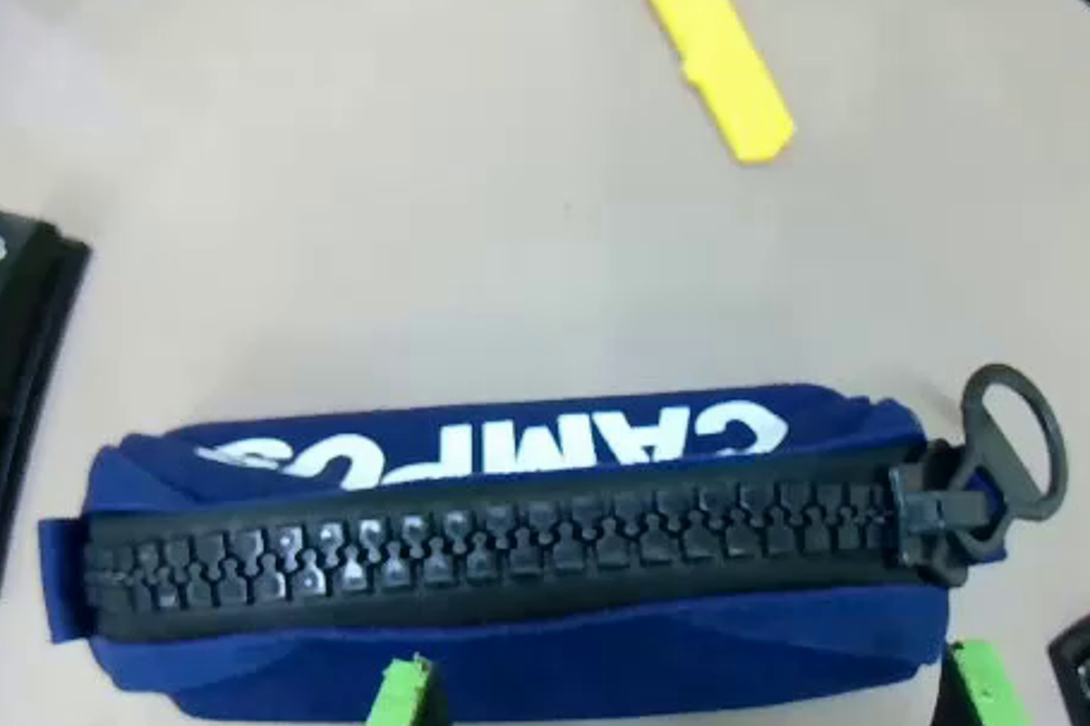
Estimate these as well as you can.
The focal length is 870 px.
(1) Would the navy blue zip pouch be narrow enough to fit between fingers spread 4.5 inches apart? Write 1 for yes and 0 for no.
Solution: 1
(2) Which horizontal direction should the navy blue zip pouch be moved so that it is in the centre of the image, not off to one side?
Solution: Left.
